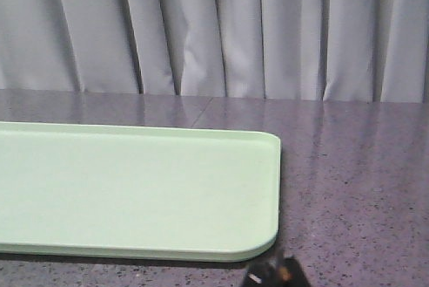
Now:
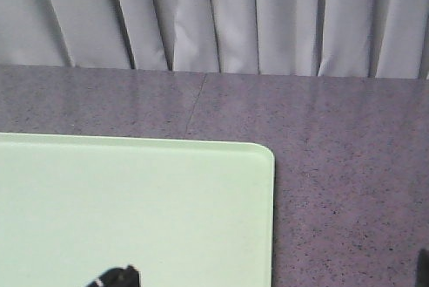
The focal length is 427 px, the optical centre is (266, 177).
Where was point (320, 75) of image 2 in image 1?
[325, 99]
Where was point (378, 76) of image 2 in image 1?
[382, 100]
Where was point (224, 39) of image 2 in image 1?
[231, 64]
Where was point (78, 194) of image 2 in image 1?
[72, 166]
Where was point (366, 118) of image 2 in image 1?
[374, 124]
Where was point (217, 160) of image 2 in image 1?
[221, 147]
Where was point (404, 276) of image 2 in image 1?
[428, 228]
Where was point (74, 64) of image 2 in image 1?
[83, 89]
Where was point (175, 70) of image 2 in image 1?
[182, 94]
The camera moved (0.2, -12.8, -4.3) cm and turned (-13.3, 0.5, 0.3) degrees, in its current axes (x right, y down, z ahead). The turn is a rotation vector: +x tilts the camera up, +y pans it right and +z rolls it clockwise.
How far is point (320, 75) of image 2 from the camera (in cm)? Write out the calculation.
Same point in image 1: (325, 99)
Lens distortion: small
Corrected for the turn = (325, 99) rotated by (13.3, -0.5, -0.3) degrees = (325, -10)
Parallax in y = -10 - 75 = -85 px
Pixels from centre = -10 - 177 = -187 px
Depth = (focal length * move down - pixels from centre * move ahead) / parallax = (427 * (-12.8) - (-187) * (-4.3)) / (-85) = (-5465.6 - 804.1) / (-85) = -6269.7 / (-85) = 73.8 cm
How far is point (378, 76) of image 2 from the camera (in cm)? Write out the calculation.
Same point in image 1: (382, 100)
Lens distortion: small
Corrected for the turn = (382, 100) rotated by (13.3, -0.5, -0.3) degrees = (386, -9)
Parallax in y = -9 - 76 = -85 px
Pixels from centre = -9 - 177 = -186 px
Depth = (focal length * move down - pixels from centre * move ahead) / parallax = (427 * (-12.8) - (-186) * (-4.3)) / (-85) = (-5465.6 - 799.8) / (-85) = -6265.4 / (-85) = 73.7 cm
